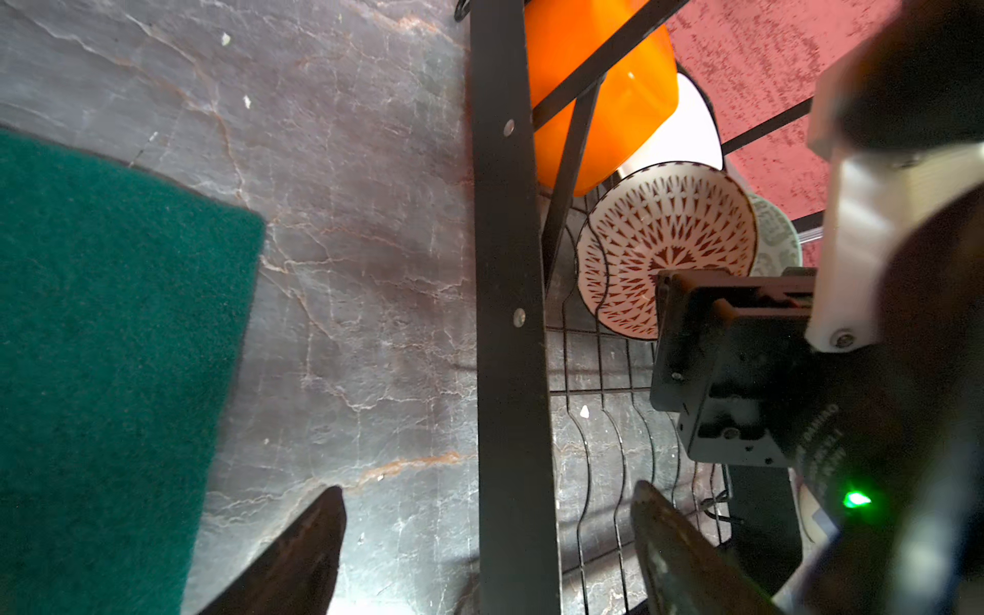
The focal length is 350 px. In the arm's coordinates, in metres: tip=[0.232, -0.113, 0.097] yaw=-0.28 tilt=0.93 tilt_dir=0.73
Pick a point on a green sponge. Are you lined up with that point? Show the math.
Green sponge: at (105, 372)
Where the gripper would land, going straight down: (372, 466)
Gap right in the picture ≈ -0.094 m
Gap up in the picture ≈ 0.035 m
Picture right, in the arm's axes = (cos(yaw), sin(yaw)) = (cos(-0.28), sin(-0.28)) = (0.961, -0.276)
Picture up, in the arm's axes = (-sin(yaw), cos(yaw)) = (0.276, 0.961)
Move = gap right * picture right + gap up * picture up = -0.094 * (0.961, -0.276) + 0.035 * (0.276, 0.961) = (-0.081, 0.060) m
Target = tip + move = (0.232, -0.113) + (-0.081, 0.060) = (0.151, -0.053) m
Distance to move = sqrt((-0.081)^2 + 0.060^2) = 0.101 m
Lined up (within 0.02 m)? 0.101 >= 0.02, so no
